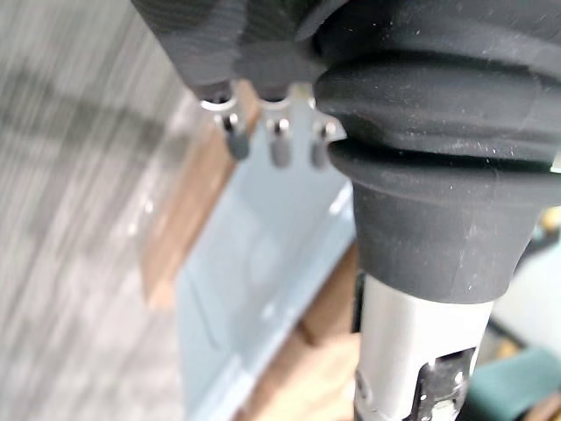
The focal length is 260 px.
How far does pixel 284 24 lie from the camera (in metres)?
0.068

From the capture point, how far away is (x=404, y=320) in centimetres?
9.0

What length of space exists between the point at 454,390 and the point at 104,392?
117.5cm

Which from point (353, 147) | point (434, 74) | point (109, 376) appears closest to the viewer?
point (434, 74)

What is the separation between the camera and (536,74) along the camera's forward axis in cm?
5.0

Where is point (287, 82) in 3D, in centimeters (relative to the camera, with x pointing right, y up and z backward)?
(0.0, 4.4, -8.5)

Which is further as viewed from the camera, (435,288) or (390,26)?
(435,288)

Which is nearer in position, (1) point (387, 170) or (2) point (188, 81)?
(1) point (387, 170)

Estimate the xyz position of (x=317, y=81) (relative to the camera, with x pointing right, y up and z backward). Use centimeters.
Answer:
(0.8, 3.6, -7.0)

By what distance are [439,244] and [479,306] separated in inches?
1.14

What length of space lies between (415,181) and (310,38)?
0.148ft

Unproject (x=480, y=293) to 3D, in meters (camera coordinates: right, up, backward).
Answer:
(0.057, -0.022, -0.079)

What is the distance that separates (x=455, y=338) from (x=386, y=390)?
0.106 ft

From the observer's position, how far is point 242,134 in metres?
0.174

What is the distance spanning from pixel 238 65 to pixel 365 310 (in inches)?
3.81

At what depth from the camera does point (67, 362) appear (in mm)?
784

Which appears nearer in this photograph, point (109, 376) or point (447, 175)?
point (447, 175)

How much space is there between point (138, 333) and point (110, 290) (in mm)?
200

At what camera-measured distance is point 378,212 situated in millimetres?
82

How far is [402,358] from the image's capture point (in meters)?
0.093

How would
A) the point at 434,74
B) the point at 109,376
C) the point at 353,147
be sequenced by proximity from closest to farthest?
the point at 434,74, the point at 353,147, the point at 109,376

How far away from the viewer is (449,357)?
0.091m

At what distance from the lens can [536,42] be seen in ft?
0.154
